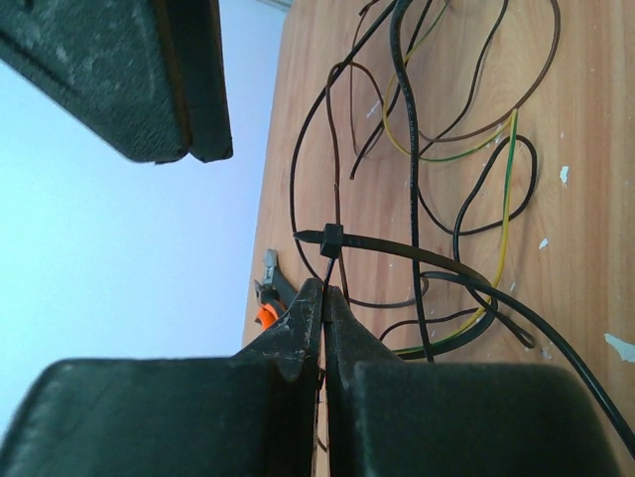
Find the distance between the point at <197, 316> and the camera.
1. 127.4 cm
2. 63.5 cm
2
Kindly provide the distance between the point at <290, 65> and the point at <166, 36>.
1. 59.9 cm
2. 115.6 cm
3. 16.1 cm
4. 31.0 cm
1
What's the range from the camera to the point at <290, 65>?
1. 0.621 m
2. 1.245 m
1
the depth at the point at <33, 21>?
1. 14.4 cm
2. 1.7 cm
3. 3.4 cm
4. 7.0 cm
4
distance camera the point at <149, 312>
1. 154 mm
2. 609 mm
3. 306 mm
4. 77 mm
2
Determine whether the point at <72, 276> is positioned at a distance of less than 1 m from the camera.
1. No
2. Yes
2
